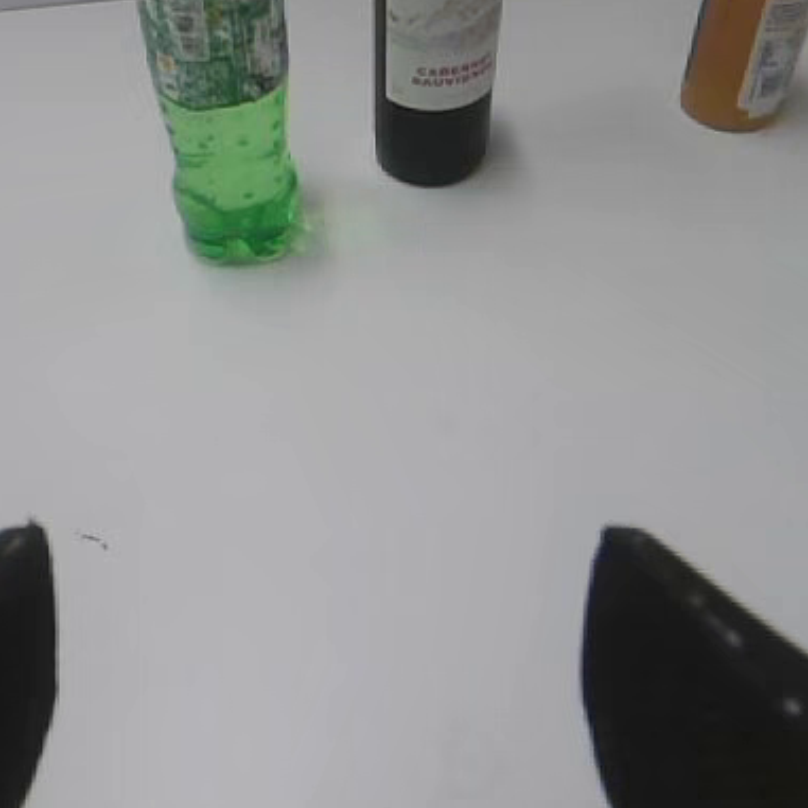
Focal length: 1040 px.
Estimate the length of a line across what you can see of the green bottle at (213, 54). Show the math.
Actual size: about 5.6 cm
Opposite edges: (150, 59), (285, 49)
Size in pixels = sqrt((285 - 150)^2 + (59 - 49)^2) = 135 px
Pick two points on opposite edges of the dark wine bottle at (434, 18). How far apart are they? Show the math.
Actual size: about 5.6 cm
Opposite edges: (376, 18), (499, 18)
Size in pixels = 499 - 376 = 123 px
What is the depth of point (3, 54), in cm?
64.9
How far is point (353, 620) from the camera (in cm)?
37.9
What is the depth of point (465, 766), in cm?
34.2
